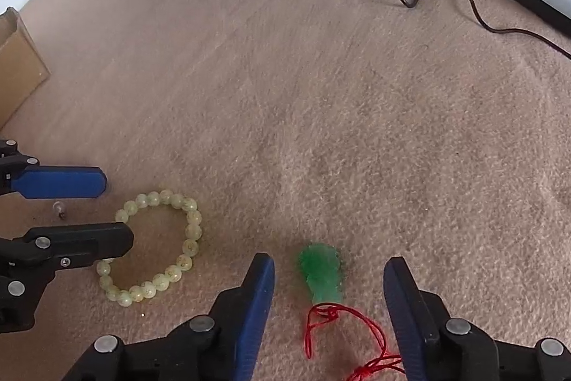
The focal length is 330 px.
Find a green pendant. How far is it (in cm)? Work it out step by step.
Position in the image: (317, 261)
Edges: (317, 243), (322, 302)
Size in pixels = √((322 − 317)² + (302 − 243)²) = 59 px
True size ≈ 2.6 cm
Distance from the camera = focal length × true size / size in pixels = 330 × 2.6 / 59 = 14.5 cm
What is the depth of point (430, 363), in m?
0.066
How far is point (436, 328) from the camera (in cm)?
7.4
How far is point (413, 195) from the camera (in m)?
0.153
